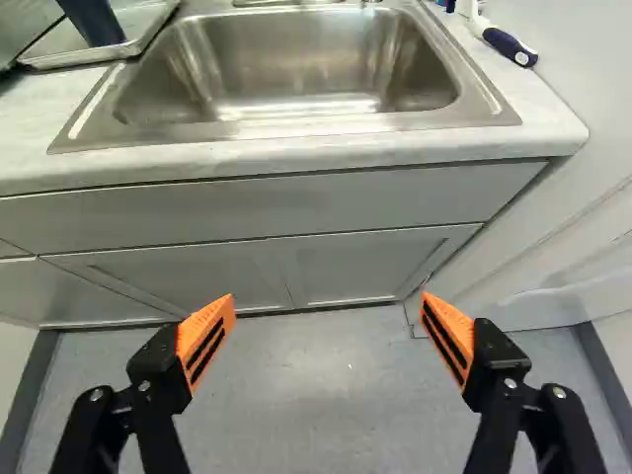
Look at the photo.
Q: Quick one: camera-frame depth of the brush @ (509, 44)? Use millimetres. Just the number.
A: 390
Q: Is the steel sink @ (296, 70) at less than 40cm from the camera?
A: No
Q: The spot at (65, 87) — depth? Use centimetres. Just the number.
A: 37.1
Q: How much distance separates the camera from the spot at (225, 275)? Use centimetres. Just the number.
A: 60.6
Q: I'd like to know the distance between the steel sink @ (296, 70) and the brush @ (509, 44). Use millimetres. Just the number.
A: 451
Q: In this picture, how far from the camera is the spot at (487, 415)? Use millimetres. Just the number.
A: 92
